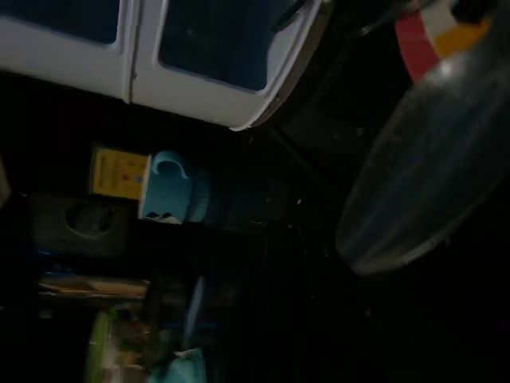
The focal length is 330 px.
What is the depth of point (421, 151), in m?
0.102
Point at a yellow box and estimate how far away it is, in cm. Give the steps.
Location: (119, 171)
Endpoints: (113, 196), (121, 150)
Size in the image = √((121 - 113)² + (196 - 150)²) = 47 px
Actual size ≈ 7.6 cm
Depth = focal length × actual size / size in the image = 330 × 7.6 / 47 = 53.4 cm
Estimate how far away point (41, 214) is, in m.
0.503
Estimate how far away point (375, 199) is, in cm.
11.2
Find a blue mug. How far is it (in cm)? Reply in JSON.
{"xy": [172, 197], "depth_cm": 41.2}
